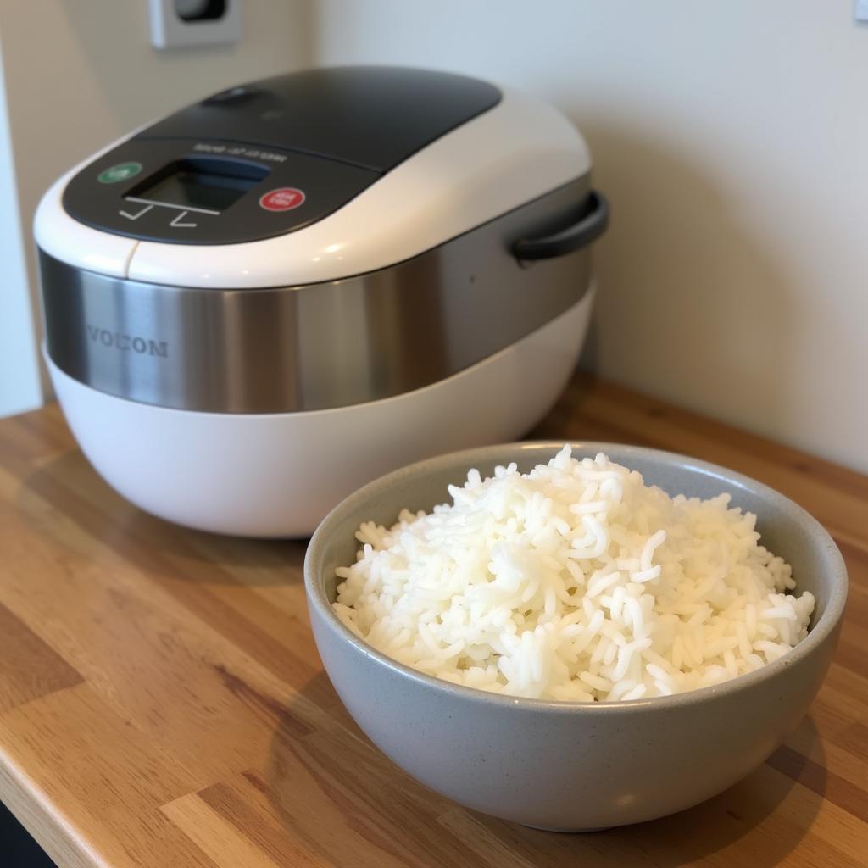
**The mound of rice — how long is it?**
About 17.6 centimeters, I think.

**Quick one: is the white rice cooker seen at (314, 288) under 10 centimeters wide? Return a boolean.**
false

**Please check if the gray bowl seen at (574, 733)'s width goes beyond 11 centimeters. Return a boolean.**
true

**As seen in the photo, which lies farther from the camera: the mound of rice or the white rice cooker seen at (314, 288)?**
It would be the white rice cooker.

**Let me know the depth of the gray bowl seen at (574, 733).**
Approximately 62.8 centimeters.

